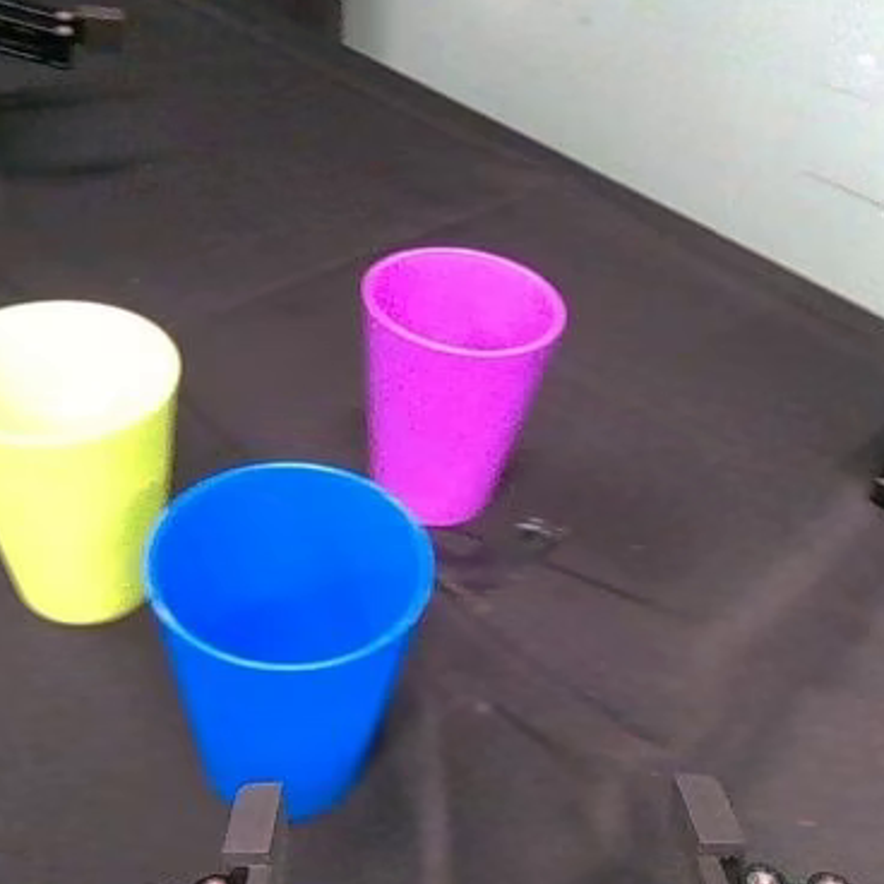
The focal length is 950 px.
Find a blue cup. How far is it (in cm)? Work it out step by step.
Position in the image: (289, 568)
Edges: (209, 775), (329, 468)
Span in pixels = √((329 - 209)² + (775 - 468)²) = 330 px
Physical span ≈ 8.5 cm
Depth = focal length × physical span / span in pixels = 950 × 8.5 / 330 = 24.5 cm
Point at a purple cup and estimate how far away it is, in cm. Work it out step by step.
Position in the image: (464, 325)
Edges: (464, 251), (464, 520)
Span in pixels = 520 - 251 = 269 px
Physical span ≈ 9.3 cm
Depth = focal length × physical span / span in pixels = 950 × 9.3 / 269 = 32.8 cm
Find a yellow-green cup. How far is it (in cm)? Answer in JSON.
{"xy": [49, 397], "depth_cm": 28.0}
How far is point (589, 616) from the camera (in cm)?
31.9
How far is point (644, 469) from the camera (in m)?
0.38
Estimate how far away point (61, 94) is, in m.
0.57
